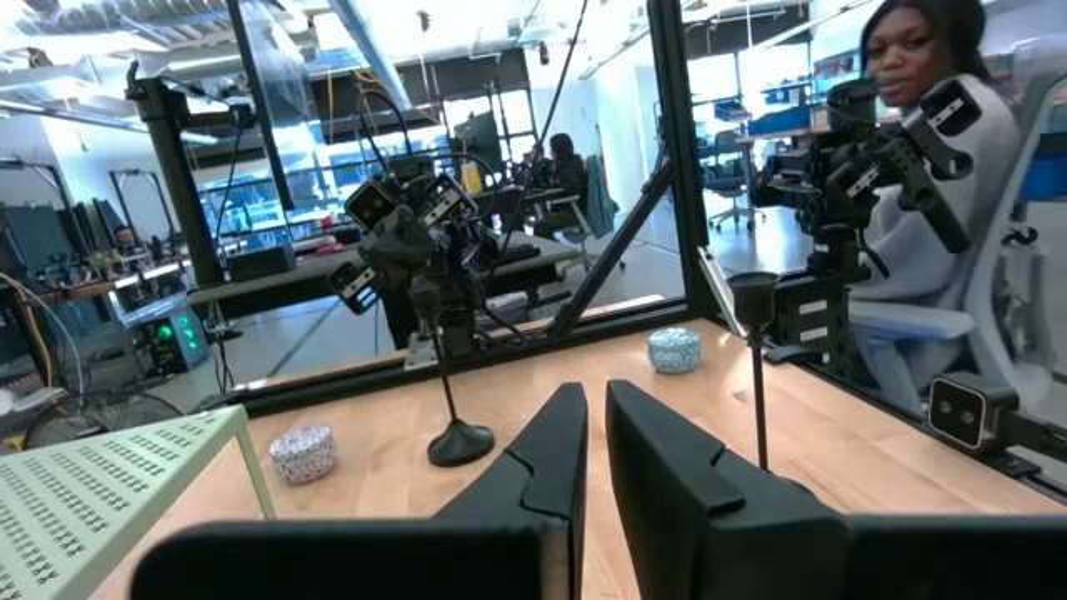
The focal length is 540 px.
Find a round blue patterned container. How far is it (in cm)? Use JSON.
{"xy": [672, 342], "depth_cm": 62.5}
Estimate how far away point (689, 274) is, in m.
0.80
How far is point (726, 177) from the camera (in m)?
4.11
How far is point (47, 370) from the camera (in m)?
3.53
